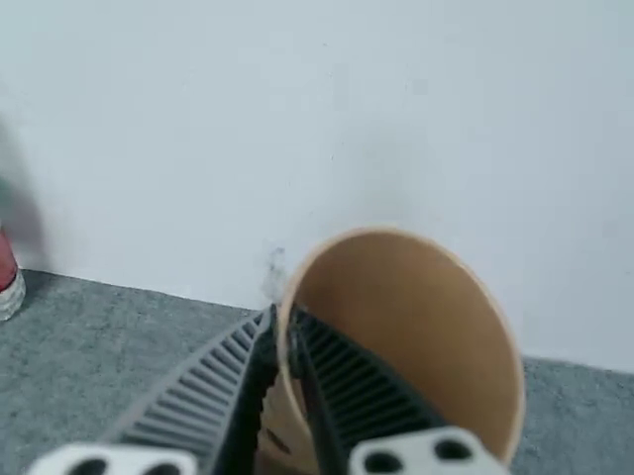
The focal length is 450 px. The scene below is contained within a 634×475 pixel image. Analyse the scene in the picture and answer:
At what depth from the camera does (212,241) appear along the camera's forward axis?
0.363 metres

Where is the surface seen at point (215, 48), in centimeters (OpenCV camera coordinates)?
(-5.0, -10.1, 24.8)

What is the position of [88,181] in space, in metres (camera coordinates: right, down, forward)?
(-0.160, -0.037, 0.331)

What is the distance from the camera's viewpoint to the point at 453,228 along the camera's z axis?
32.6 centimetres

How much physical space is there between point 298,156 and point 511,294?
0.712 ft

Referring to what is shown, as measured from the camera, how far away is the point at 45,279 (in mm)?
319

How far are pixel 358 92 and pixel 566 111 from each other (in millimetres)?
117

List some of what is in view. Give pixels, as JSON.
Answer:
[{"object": "paper cup", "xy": [416, 342]}]

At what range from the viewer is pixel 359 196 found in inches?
12.40

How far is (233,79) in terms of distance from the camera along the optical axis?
262mm

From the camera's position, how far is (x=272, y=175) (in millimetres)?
311

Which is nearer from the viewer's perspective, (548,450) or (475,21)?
(475,21)

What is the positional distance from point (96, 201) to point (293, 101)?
178 millimetres

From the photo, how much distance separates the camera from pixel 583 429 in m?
0.381

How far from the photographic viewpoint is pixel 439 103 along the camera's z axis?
0.261 metres

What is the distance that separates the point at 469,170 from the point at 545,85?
65mm

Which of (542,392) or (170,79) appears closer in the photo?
(170,79)

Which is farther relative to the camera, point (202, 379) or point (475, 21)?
point (475, 21)
